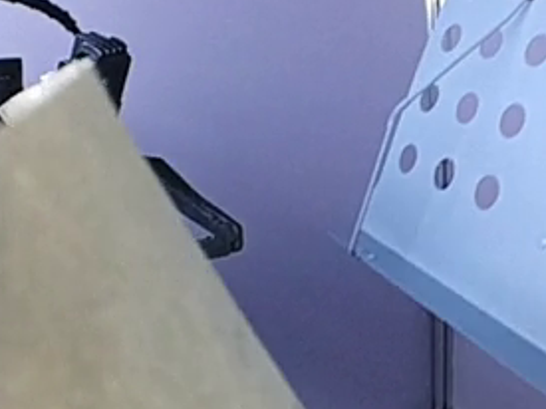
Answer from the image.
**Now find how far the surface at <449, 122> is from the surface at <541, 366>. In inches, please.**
They're about 6.9in apart.

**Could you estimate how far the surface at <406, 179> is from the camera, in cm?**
It's 43.3cm away.

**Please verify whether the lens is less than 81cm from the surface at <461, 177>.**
yes

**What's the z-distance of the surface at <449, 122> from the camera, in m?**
0.402m, roughly.

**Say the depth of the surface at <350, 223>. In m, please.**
The depth is 0.978m.

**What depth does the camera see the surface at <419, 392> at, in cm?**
Estimated at 109.3cm.

